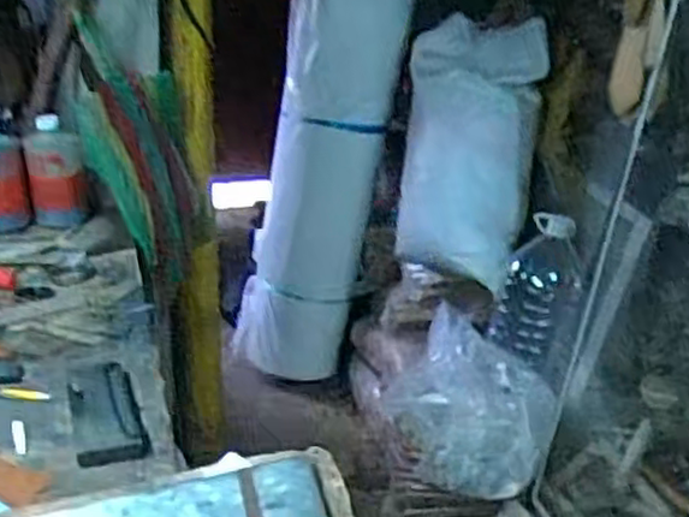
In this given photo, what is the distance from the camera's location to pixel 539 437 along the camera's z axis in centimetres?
180.6

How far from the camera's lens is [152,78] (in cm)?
132.4

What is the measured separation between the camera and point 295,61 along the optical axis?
215.0 centimetres

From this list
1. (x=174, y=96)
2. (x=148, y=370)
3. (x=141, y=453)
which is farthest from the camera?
(x=174, y=96)

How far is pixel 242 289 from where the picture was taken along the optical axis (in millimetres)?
2479

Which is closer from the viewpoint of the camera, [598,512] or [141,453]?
[141,453]

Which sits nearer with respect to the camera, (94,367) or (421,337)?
(94,367)

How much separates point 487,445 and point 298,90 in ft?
3.22

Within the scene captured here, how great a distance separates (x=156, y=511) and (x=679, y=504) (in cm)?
146.6

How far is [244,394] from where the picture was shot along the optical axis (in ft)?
7.94

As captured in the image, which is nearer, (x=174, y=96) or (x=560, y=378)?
(x=174, y=96)

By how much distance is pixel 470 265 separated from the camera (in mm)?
2018

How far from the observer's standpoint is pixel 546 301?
73.98 inches

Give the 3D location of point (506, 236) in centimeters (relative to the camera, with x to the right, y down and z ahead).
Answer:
(38.3, -5.2, 200.3)

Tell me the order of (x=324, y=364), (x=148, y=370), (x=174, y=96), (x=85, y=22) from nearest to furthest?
1. (x=148, y=370)
2. (x=85, y=22)
3. (x=174, y=96)
4. (x=324, y=364)

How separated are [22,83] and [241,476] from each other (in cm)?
106.6

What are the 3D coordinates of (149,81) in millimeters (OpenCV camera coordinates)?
(-299, -272, 1318)

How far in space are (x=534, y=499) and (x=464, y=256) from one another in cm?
57.4

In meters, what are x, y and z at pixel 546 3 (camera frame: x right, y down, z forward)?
(0.482, -0.610, 2.023)

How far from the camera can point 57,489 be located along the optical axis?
66.7 cm

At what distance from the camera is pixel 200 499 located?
1.968 feet

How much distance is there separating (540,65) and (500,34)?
176 millimetres

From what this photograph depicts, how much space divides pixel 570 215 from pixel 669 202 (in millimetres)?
288
